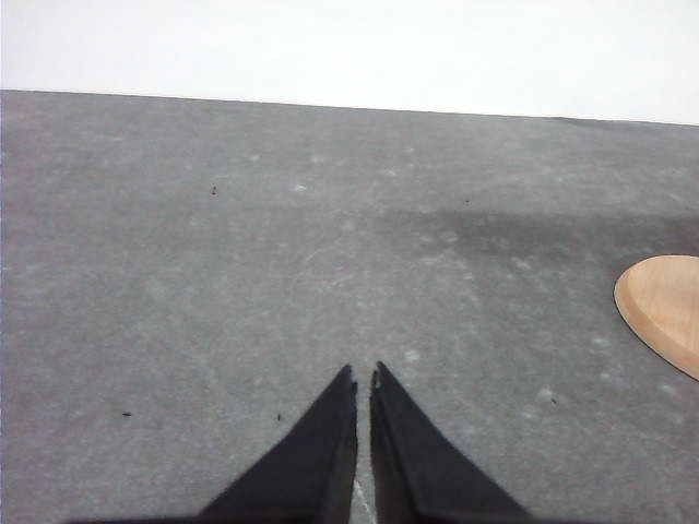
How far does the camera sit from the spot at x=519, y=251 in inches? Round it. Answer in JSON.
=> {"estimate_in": 16}
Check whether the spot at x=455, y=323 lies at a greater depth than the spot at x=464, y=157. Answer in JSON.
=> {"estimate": false}
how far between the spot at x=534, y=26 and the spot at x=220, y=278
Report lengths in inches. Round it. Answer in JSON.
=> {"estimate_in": 22}
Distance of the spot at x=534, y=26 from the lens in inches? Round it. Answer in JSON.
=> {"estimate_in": 26}
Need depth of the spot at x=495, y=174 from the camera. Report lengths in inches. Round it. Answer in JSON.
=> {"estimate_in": 21}
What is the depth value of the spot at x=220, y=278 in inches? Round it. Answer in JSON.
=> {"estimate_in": 13}
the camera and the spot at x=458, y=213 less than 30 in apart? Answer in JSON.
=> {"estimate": true}
